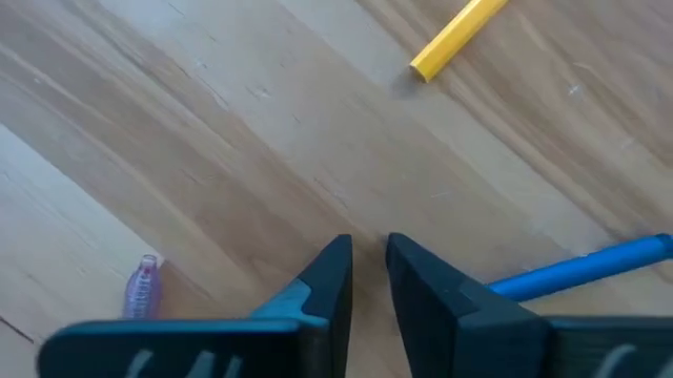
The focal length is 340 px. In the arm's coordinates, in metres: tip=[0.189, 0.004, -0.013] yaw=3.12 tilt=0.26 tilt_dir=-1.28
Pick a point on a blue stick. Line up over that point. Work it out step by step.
Blue stick: pixel (578, 267)
Where the gripper would land: (376, 247)
Gap right in the image ≈ 0.059 m
Gap up in the image ≈ -0.004 m
Image right, in the arm's axes = (cos(yaw), sin(yaw)) = (cos(3.12), sin(3.12)) = (-1.000, 0.022)
Image up, in the arm's axes = (-sin(yaw), cos(yaw)) = (-0.022, -1.000)
Move = gap right × image right + gap up × image up = 0.059 × (-1.000, 0.022) + (-0.004) × (-0.022, -1.000) = (-0.059, 0.005) m
New position = tip + move = (0.189, 0.004) + (-0.059, 0.005) = (0.130, 0.009) m
Distance to move = √((-0.059)² + 0.005²) = 0.059 m
Lined up before moving (within 0.02 m)? 0.059 ≥ 0.02, so no
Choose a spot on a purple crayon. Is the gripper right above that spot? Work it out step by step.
Purple crayon: pixel (142, 286)
Where the gripper would land: (376, 247)
Gap right in the image ≈ -0.073 m
Gap up in the image ≈ -0.012 m
Image right, in the arm's axes = (cos(yaw), sin(yaw)) = (cos(3.12), sin(3.12)) = (-1.000, 0.022)
Image up, in the arm's axes = (-sin(yaw), cos(yaw)) = (-0.022, -1.000)
Move = gap right × image right + gap up × image up = -0.073 × (-1.000, 0.022) + (-0.012) × (-0.022, -1.000) = (0.073, 0.010) m
New position = tip + move = (0.189, 0.004) + (0.073, 0.010) = (0.262, 0.014) m
Distance to move = √(0.073² + 0.010²) = 0.074 m
Lined up (within 0.02 m)? 0.074 ≥ 0.02, so no
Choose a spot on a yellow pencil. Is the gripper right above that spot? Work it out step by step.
Yellow pencil: pixel (456, 38)
Where the gripper would land: (376, 247)
Gap right in the image ≈ 0.022 m
Gap up in the image ≈ 0.061 m
Image right, in the arm's axes = (cos(yaw), sin(yaw)) = (cos(3.12), sin(3.12)) = (-1.000, 0.022)
Image up, in the arm's axes = (-sin(yaw), cos(yaw)) = (-0.022, -1.000)
Move = gap right × image right + gap up × image up = 0.022 × (-1.000, 0.022) + 0.061 × (-0.022, -1.000) = (-0.023, -0.061) m
New position = tip + move = (0.189, 0.004) + (-0.023, -0.061) = (0.166, -0.057) m
Distance to move = √((-0.023)² + (-0.061)²) = 0.065 m
Lined up (within 0.02 m)? 0.065 ≥ 0.02, so no
